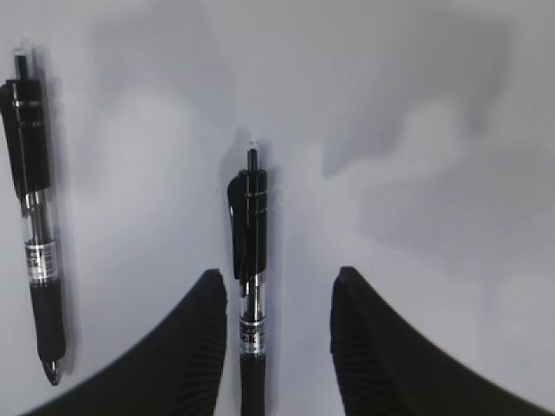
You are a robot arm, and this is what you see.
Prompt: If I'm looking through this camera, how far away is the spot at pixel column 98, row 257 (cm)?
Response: 18.8 centimeters

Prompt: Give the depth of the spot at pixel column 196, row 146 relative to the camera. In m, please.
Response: 0.172 meters

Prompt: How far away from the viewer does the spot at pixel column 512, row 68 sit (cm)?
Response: 16.0 centimeters

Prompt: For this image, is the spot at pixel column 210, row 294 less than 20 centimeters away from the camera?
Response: yes

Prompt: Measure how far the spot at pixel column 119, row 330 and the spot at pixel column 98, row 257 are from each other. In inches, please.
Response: 1.4 inches

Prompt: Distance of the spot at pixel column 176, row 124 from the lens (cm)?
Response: 17.0 centimeters

